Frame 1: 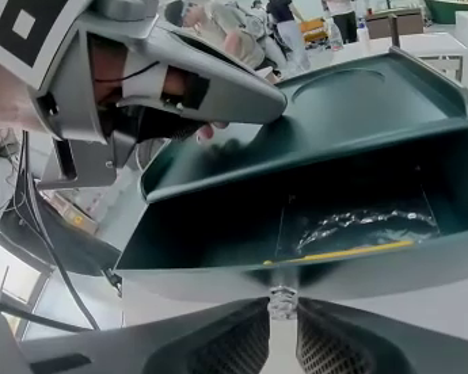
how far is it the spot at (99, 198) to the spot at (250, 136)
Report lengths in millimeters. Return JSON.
{"answer_mm": 3307}
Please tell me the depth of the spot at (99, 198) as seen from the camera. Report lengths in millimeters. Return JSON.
{"answer_mm": 2825}
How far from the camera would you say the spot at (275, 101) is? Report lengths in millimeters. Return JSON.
{"answer_mm": 131}
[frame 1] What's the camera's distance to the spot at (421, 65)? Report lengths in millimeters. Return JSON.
{"answer_mm": 97}
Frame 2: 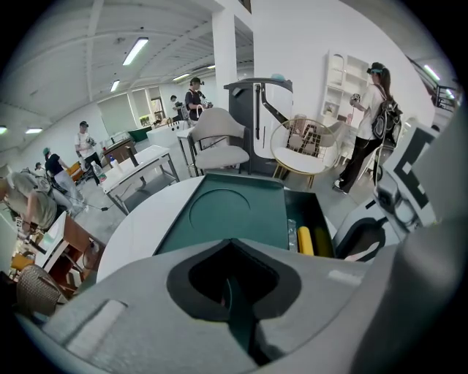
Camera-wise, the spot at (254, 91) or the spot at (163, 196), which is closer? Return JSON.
{"answer": "spot at (163, 196)"}
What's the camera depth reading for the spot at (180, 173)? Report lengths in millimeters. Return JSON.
{"answer_mm": 1968}
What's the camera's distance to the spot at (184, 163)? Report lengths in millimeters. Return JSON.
{"answer_mm": 2226}
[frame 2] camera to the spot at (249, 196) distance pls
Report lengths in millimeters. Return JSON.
{"answer_mm": 156}
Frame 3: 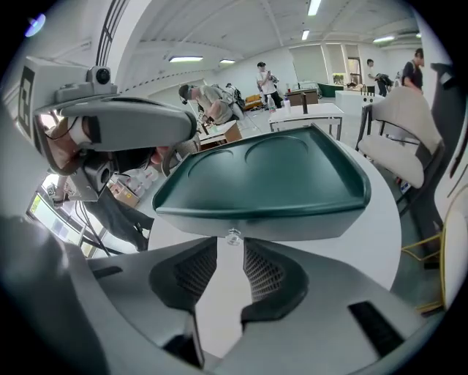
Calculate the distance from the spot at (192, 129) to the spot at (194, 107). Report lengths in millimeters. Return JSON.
{"answer_mm": 5570}
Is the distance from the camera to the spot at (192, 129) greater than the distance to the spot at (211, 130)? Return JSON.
{"answer": false}
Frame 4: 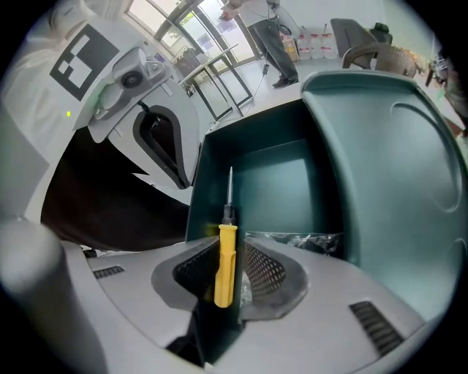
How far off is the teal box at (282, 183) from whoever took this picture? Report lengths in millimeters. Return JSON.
{"answer_mm": 133}
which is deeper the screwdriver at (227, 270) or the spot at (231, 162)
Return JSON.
{"answer": "spot at (231, 162)"}
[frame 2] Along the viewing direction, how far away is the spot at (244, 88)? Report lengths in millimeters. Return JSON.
{"answer_mm": 868}
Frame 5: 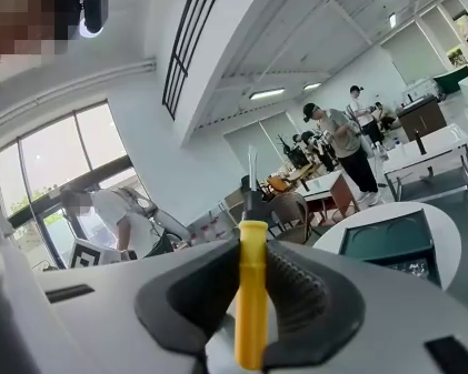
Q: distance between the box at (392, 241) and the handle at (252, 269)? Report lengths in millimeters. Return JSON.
{"answer_mm": 442}
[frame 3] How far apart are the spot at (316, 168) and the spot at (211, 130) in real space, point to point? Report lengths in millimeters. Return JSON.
{"answer_mm": 1543}
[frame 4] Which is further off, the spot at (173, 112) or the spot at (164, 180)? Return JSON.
{"answer": "spot at (164, 180)"}
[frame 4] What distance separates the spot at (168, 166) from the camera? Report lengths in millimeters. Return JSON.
{"answer_mm": 108}
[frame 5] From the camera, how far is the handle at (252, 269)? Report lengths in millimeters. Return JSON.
{"answer_mm": 115}
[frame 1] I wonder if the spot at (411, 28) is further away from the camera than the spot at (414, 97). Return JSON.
{"answer": true}
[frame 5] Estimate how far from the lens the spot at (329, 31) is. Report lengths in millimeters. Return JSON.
{"answer_mm": 2146}
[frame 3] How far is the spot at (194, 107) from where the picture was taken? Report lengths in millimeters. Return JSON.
{"answer_mm": 4151}
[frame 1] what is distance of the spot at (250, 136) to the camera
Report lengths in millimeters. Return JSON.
{"answer_mm": 156}
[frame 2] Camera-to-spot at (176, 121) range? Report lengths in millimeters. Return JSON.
{"answer_mm": 3319}
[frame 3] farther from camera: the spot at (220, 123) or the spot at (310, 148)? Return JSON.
{"answer": "spot at (220, 123)"}
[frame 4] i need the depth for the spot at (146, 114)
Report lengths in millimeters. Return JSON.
{"answer_mm": 78}
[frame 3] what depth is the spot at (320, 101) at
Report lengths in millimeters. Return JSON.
{"answer_mm": 2988}
